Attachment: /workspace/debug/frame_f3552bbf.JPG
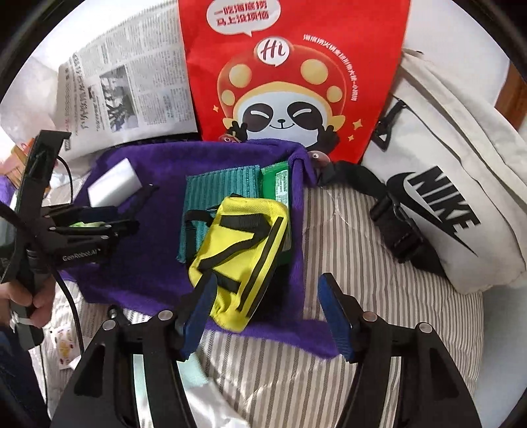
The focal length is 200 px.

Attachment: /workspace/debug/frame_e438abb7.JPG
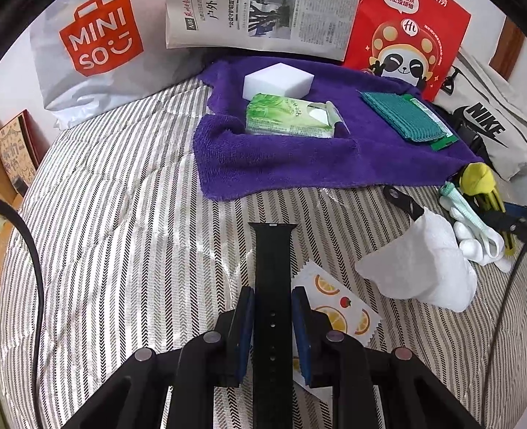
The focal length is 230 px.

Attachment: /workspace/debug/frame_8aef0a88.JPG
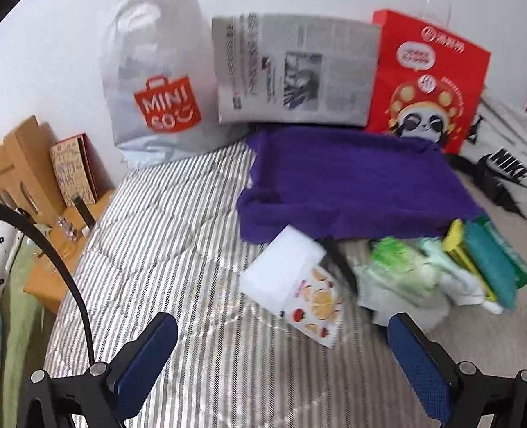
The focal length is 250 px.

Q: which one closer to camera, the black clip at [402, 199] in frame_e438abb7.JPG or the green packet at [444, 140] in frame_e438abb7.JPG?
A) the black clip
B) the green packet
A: A
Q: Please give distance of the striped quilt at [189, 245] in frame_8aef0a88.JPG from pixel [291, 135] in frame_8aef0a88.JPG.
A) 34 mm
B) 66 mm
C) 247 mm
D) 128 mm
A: C
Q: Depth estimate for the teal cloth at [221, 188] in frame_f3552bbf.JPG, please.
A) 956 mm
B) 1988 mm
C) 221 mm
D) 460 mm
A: C
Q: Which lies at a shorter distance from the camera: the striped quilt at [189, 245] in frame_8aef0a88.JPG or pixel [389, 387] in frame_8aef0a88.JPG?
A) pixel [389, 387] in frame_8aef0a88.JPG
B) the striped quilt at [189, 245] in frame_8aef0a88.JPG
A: A
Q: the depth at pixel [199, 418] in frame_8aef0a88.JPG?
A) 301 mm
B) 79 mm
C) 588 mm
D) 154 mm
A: D
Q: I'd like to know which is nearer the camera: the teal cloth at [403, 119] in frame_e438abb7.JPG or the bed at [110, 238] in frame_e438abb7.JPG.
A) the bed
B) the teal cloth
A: A
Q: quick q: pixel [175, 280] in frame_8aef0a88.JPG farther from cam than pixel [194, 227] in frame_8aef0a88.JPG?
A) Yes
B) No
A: B
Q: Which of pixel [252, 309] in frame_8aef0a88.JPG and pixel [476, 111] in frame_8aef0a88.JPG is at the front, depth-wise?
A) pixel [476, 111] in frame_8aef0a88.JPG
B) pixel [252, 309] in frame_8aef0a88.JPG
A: B
